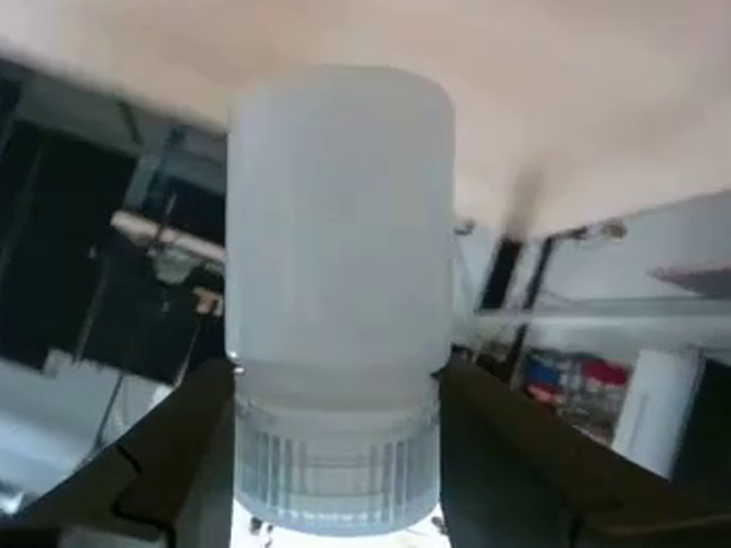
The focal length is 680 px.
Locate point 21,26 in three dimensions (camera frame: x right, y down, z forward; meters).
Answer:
(-0.115, -0.084, 0.212)

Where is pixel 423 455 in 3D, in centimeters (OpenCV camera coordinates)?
(0.8, 2.7, 10.2)

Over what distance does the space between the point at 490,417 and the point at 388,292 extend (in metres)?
0.026

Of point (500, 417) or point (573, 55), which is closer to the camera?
point (500, 417)

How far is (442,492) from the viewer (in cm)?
9.6

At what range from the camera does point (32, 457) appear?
3.005 m

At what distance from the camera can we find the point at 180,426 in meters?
0.078

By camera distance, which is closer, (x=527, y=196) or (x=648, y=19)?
(x=648, y=19)

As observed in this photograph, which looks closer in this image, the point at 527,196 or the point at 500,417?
the point at 500,417

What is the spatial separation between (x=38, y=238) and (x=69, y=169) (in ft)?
1.118

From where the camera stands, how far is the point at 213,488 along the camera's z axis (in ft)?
0.260

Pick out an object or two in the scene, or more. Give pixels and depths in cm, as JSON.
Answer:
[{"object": "small pale translucent bottle", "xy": [342, 248], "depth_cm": 10.2}]

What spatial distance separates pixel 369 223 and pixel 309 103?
21mm

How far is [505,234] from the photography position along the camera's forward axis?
0.274 metres

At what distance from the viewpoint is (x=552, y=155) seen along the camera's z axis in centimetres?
18.4

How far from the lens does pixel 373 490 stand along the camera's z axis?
0.327 ft

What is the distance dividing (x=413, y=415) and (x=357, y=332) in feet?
0.048

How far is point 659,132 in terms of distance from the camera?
6.08 inches
